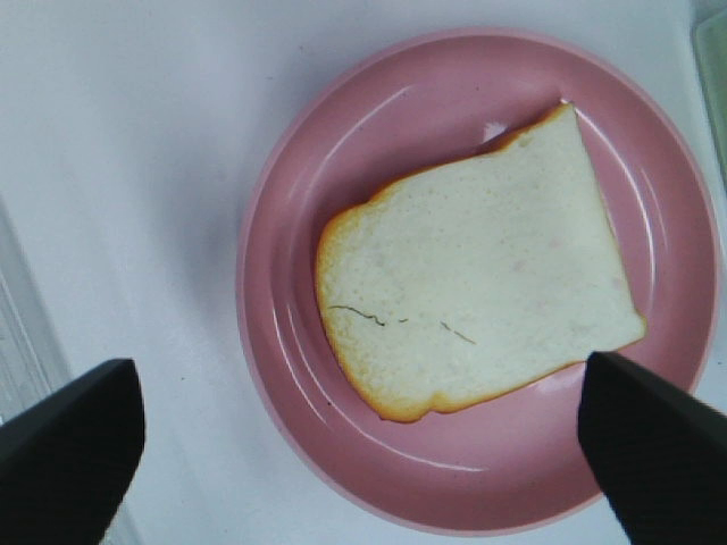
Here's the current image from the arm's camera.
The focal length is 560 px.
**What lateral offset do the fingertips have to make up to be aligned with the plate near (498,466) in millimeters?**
right 66 mm

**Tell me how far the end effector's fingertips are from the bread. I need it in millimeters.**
approximately 125 mm

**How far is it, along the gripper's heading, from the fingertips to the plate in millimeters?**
approximately 110 mm

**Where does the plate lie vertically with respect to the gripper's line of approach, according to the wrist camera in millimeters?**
down 119 mm

